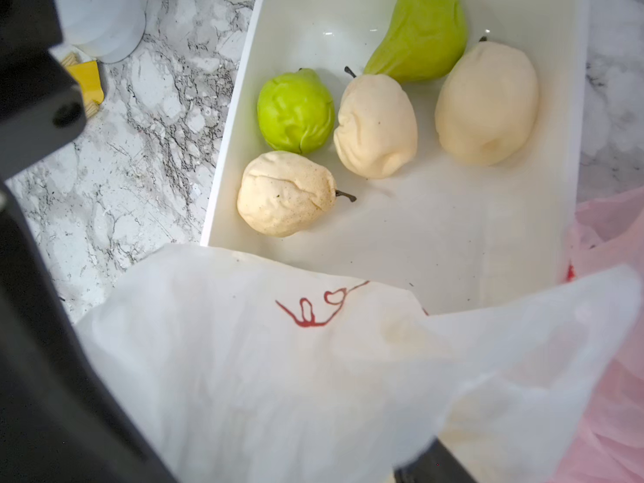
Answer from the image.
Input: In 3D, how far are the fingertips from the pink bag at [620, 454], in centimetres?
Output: 17.9
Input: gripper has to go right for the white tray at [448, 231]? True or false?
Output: true
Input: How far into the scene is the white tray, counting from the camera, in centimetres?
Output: 26.0
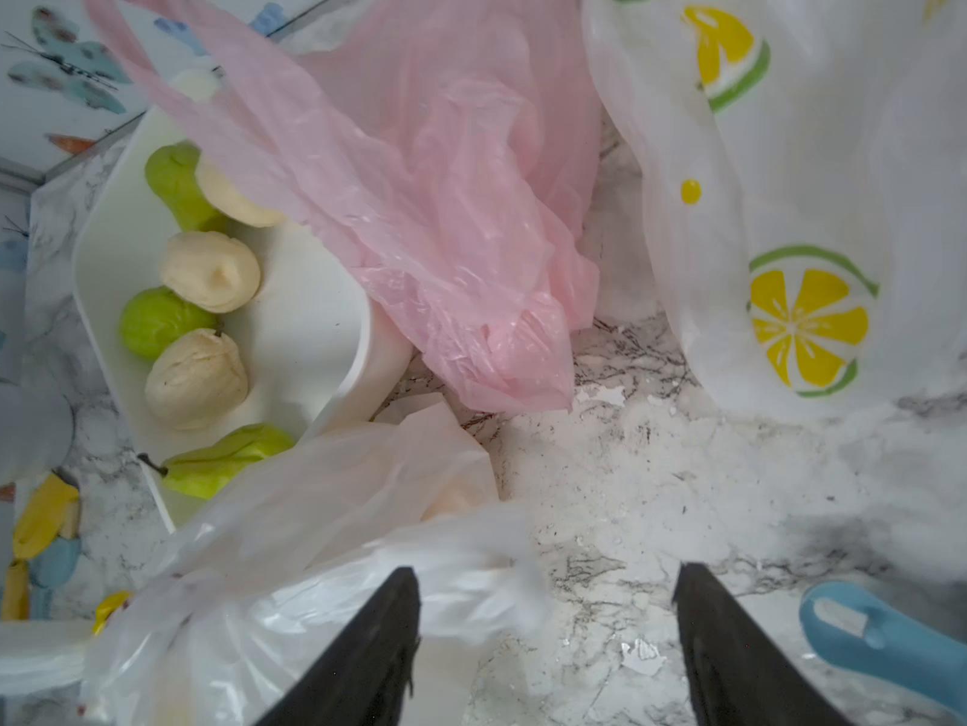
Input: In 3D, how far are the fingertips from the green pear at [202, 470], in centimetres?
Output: 32.1
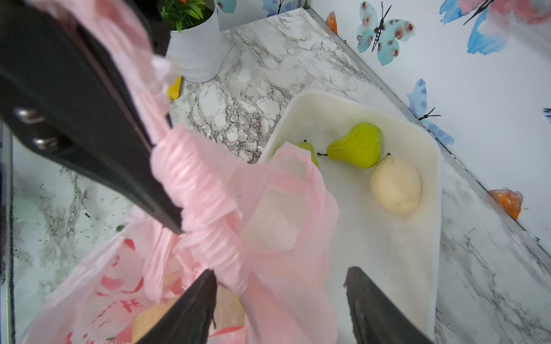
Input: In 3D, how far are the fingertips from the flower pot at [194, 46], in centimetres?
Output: 38.4
